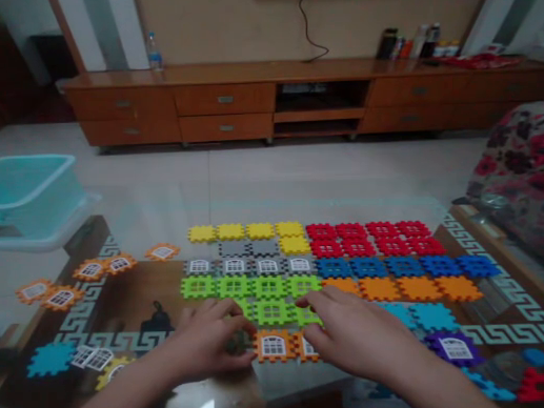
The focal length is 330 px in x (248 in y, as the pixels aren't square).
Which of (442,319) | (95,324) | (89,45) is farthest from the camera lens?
(89,45)

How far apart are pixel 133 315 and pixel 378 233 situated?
645mm

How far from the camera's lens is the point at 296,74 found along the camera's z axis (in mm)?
2011

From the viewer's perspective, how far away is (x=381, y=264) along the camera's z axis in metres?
0.556

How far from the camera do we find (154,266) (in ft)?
3.208

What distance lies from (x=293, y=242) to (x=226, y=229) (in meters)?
0.135

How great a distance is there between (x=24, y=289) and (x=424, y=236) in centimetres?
71.2

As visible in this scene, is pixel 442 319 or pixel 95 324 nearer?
pixel 442 319

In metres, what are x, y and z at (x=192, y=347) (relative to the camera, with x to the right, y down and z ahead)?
(-0.083, 0.199, 0.318)

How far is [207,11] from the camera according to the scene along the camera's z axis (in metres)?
1.798

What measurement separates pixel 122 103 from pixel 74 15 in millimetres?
583

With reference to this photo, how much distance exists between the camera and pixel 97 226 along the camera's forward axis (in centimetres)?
78.9

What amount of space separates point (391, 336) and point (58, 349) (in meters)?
0.420

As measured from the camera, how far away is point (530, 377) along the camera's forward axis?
38.9 cm

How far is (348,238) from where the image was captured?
24.39 inches

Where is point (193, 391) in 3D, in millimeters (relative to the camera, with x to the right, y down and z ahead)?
(-166, 530, 632)

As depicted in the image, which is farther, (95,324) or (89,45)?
(89,45)

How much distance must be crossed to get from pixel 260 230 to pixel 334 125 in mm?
1578

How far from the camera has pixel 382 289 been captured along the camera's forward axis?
501 millimetres

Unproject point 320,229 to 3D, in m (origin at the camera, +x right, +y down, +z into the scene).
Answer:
(0.093, 0.068, 0.639)

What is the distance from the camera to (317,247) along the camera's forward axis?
59.0 cm

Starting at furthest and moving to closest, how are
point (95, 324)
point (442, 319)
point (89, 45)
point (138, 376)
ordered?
point (89, 45) → point (95, 324) → point (442, 319) → point (138, 376)

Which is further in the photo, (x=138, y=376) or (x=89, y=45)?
(x=89, y=45)
